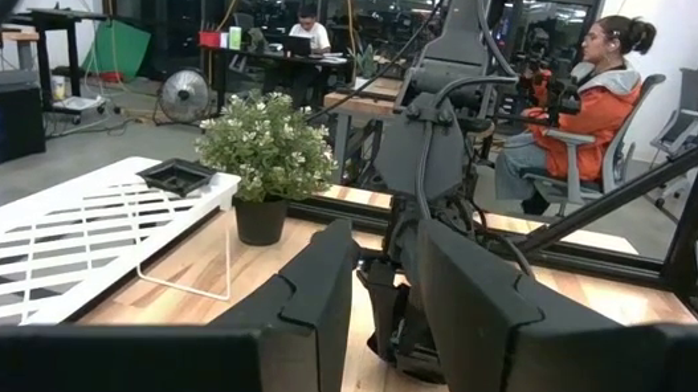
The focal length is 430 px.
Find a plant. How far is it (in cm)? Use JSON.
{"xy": [258, 143], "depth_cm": 53.3}
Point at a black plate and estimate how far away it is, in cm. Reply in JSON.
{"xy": [176, 176], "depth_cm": 43.2}
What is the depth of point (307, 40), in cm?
353.1
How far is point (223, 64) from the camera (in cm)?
389.6
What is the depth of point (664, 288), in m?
0.61
